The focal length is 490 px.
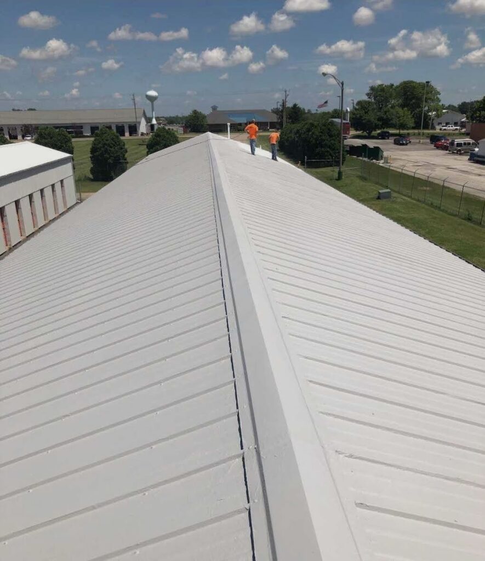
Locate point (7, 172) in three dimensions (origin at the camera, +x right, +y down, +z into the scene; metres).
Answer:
(-11.50, -5.29, 23.89)

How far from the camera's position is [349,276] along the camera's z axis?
22.8 feet

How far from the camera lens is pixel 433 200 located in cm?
3344

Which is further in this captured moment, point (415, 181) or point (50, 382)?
point (415, 181)

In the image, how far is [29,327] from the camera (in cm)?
640

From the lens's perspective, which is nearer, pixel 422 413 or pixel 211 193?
pixel 422 413

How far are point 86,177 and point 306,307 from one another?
46.7 metres

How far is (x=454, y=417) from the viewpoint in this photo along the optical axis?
14.3ft

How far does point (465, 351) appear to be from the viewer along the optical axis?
573 centimetres

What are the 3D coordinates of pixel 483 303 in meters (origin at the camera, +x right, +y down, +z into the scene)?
(3.92, 0.37, 7.96)

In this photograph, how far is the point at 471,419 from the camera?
4418 millimetres

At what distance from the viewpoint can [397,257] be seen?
30.3 feet

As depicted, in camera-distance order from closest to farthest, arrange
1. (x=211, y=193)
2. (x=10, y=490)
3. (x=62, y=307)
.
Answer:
(x=10, y=490) < (x=62, y=307) < (x=211, y=193)

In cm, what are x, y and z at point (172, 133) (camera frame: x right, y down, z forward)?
(-682, -1431, 4750)

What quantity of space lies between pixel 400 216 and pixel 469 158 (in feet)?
110

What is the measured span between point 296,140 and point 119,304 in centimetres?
5256

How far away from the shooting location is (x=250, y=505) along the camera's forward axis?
2785 millimetres

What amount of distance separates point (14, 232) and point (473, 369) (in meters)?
23.8

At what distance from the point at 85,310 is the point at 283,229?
3.83 meters

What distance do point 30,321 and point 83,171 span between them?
158ft

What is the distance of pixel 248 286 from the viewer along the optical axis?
17.1ft

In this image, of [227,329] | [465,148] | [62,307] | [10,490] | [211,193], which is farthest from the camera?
[465,148]
